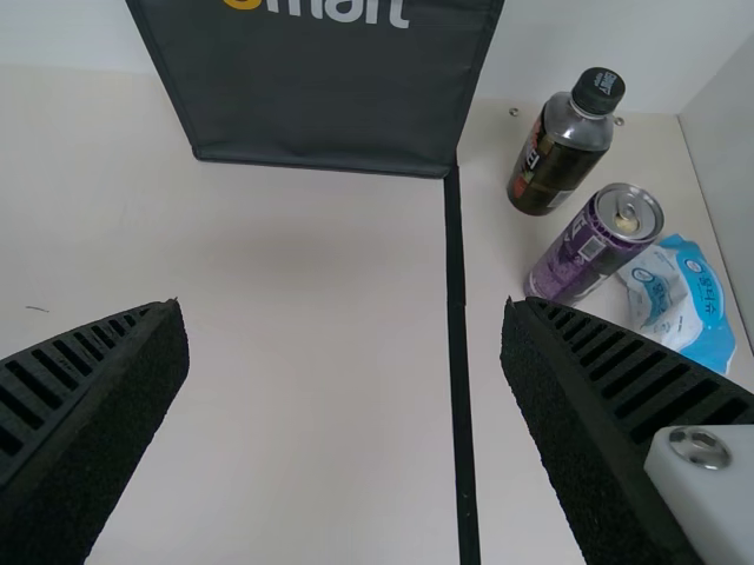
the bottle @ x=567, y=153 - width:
3 inches
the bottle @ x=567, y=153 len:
6 inches
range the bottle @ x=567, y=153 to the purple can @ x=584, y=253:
5 inches
